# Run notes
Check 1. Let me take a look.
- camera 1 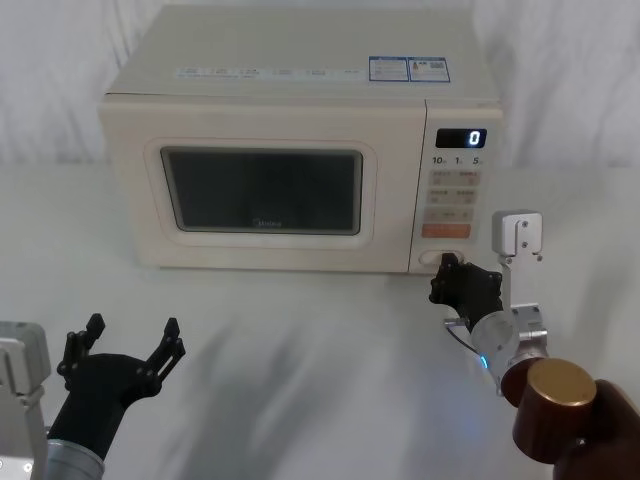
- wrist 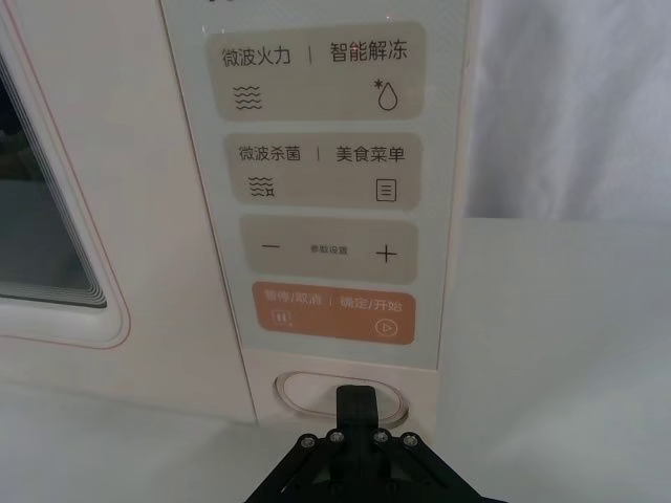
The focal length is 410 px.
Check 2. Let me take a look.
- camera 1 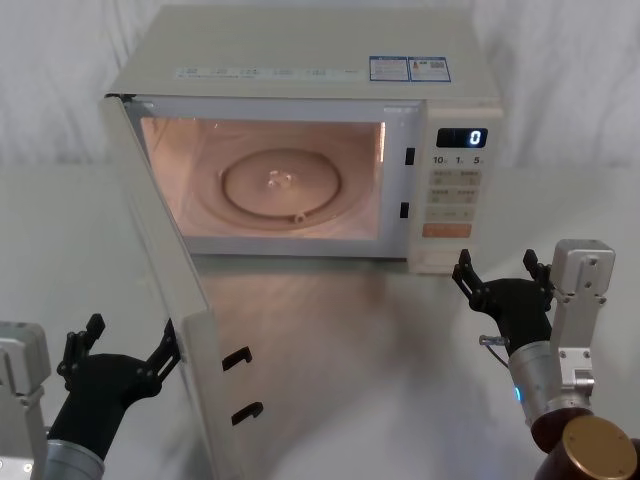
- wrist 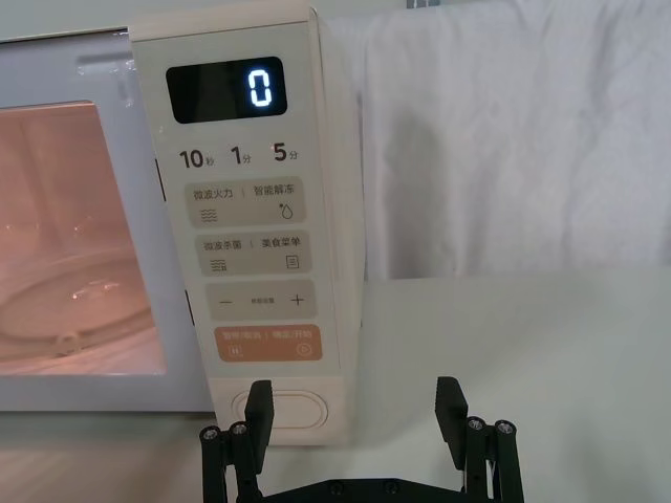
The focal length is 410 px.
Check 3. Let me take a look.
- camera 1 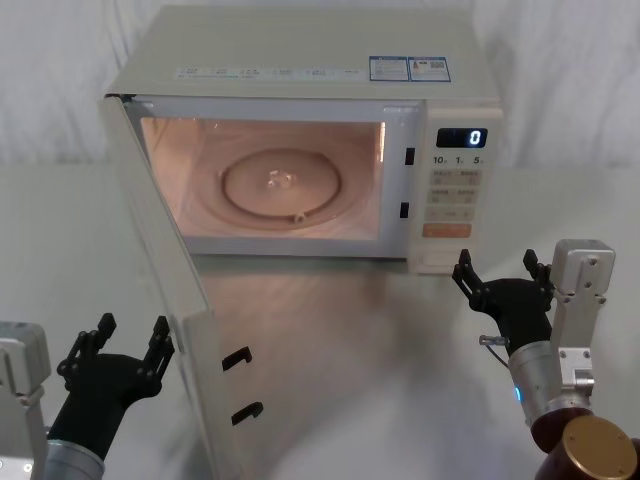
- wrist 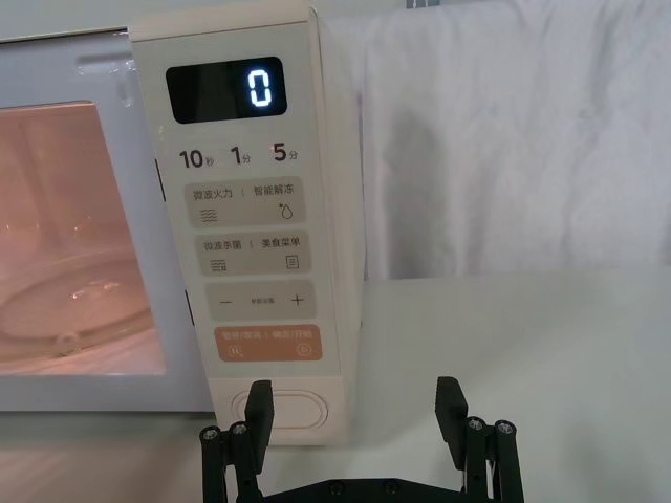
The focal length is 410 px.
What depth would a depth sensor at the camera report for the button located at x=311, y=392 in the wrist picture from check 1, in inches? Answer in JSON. {"value_in": 6.9}
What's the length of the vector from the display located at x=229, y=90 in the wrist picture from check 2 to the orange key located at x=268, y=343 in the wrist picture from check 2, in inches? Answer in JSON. {"value_in": 5.1}
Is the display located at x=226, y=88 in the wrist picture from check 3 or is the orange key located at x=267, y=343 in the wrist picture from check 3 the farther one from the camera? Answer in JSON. {"value": "orange key"}
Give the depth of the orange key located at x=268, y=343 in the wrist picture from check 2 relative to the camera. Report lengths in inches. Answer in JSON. {"value_in": 8.9}
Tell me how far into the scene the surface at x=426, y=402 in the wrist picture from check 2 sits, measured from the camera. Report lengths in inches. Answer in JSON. {"value_in": 11.8}
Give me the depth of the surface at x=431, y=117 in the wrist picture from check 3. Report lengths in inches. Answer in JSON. {"value_in": 19.8}
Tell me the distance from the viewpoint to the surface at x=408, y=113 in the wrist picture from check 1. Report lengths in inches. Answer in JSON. {"value_in": 4.3}
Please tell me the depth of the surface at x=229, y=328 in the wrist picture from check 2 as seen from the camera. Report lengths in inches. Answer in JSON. {"value_in": 8.9}
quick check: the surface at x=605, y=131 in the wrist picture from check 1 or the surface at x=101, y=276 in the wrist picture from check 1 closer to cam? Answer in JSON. {"value": "surface at x=101, y=276 in the wrist picture from check 1"}
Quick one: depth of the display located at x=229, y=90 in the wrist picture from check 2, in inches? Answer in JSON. {"value_in": 7.1}
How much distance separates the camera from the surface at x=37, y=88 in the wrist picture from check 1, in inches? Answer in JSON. {"value_in": 5.1}
